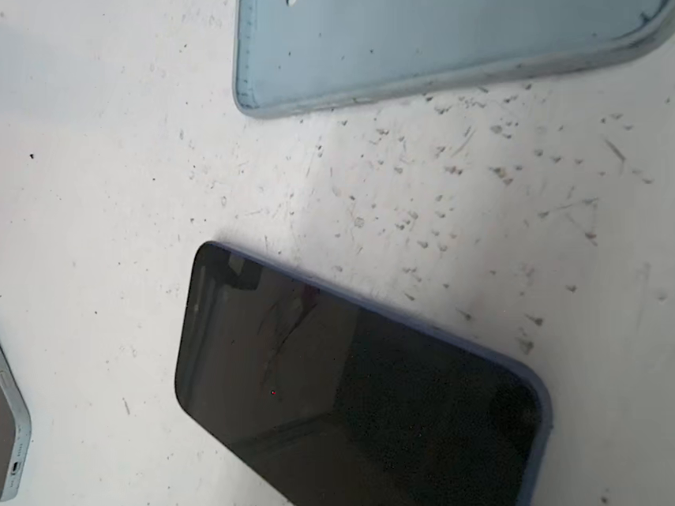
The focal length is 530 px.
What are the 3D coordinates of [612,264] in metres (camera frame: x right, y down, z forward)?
(0.062, 0.003, 0.131)

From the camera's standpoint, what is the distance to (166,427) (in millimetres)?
247

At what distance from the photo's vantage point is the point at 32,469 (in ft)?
1.170

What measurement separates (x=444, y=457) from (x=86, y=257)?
25.5 centimetres

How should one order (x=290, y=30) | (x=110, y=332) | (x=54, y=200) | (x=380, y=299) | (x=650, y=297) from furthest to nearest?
(x=54, y=200) > (x=110, y=332) > (x=290, y=30) > (x=380, y=299) > (x=650, y=297)

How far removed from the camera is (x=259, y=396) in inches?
7.64

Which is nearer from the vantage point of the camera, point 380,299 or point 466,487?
point 466,487

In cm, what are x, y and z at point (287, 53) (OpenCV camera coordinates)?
(-2.0, -7.1, 20.5)

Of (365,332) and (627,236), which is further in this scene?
(365,332)

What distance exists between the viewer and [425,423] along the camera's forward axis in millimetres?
153

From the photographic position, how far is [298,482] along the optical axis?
181 millimetres

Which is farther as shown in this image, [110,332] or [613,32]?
[110,332]

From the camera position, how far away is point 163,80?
26.8cm

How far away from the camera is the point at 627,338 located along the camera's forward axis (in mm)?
128

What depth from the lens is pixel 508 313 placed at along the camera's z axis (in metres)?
0.146

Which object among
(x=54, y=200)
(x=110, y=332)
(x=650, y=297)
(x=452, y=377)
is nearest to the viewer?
(x=650, y=297)

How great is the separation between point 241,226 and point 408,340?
9.3 centimetres

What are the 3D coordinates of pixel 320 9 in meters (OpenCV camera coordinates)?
(-0.007, -0.082, 0.195)

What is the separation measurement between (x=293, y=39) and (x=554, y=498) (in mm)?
164

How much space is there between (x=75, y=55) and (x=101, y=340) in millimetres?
183

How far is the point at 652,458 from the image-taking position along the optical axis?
0.124m

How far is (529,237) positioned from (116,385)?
23.3 centimetres

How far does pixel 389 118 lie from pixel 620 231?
74 millimetres
